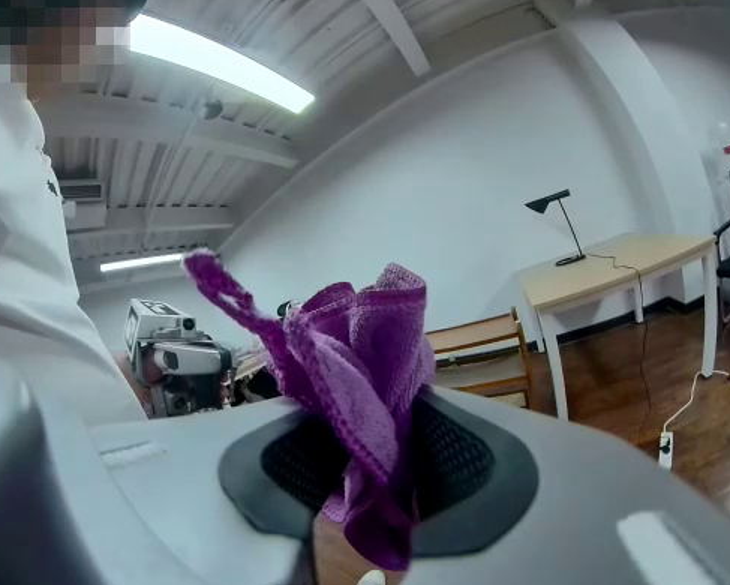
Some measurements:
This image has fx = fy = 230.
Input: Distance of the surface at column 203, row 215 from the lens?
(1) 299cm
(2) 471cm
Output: 1
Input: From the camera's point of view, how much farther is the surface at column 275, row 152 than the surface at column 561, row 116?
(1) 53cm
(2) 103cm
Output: 2
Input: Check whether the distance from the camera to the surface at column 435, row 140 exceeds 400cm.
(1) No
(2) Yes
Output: 1
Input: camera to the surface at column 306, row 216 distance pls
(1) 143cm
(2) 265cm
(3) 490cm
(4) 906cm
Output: 2
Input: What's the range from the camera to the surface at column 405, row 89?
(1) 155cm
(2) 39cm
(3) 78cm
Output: 1
